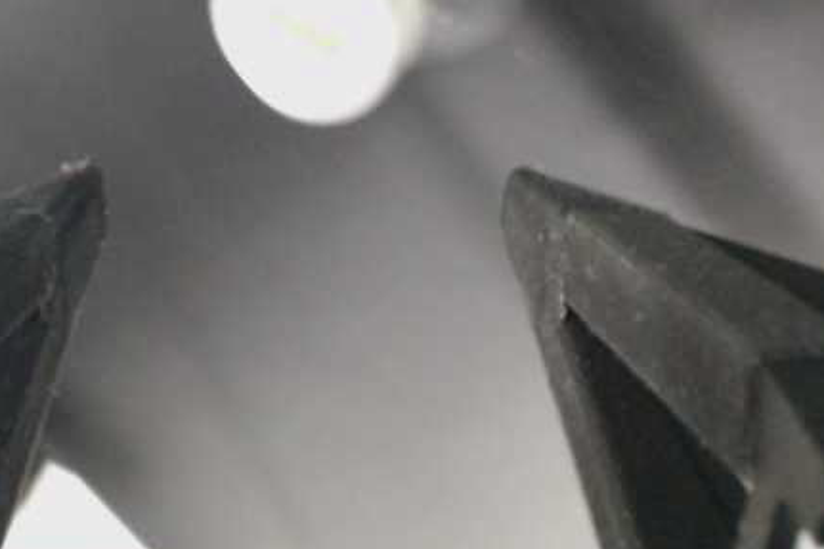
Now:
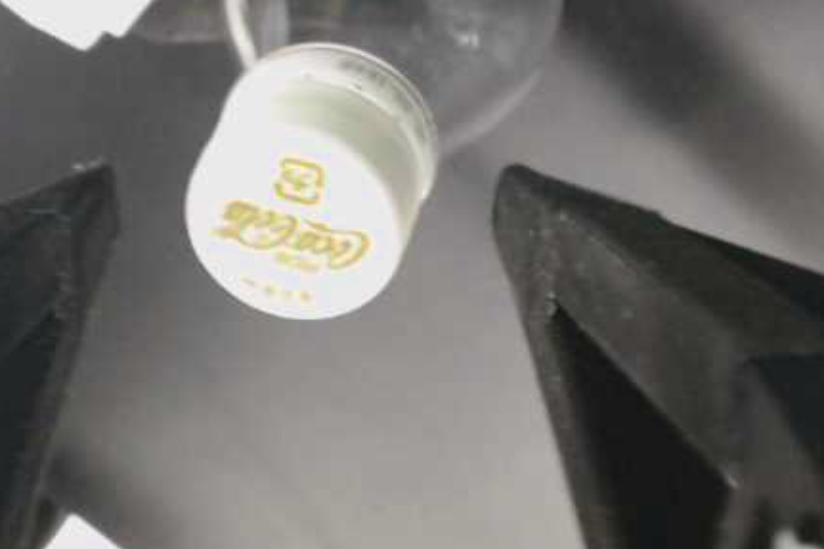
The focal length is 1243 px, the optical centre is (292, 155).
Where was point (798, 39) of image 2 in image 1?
[748, 53]
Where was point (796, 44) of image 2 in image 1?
[745, 58]
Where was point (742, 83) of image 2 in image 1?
[696, 88]
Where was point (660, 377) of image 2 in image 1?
on the gripper
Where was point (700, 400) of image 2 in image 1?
on the gripper
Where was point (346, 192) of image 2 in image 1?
out of view
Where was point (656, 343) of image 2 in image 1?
on the gripper
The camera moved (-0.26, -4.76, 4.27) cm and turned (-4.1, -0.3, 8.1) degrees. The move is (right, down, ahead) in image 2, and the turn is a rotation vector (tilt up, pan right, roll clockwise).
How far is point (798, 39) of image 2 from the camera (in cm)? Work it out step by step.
Same point in image 1: (748, 53)
Lens distortion: small
Corrected for the turn = (748, 53) rotated by (4.1, 0.3, -8.1) degrees = (735, -102)
Parallax in y = -102 - 39 = -141 px
Pixels from centre = -102 - 155 = -257 px
Depth = (focal length * move down - pixels from centre * move ahead) / parallax = (1243 * (-4.76) - (-257) * 4.27) / (-141) = (-5916.68 - (-1097.39)) / (-141) = -4819.29 / (-141) = 34.2 cm
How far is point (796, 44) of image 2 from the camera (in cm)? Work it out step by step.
Same point in image 1: (745, 58)
Lens distortion: small
Corrected for the turn = (745, 58) rotated by (4.1, 0.3, -8.1) degrees = (732, -96)
Parallax in y = -96 - 44 = -140 px
Pixels from centre = -96 - 155 = -251 px
Depth = (focal length * move down - pixels from centre * move ahead) / parallax = (1243 * (-4.76) - (-251) * 4.27) / (-140) = (-5916.68 - (-1071.77)) / (-140) = -4844.91 / (-140) = 34.6 cm
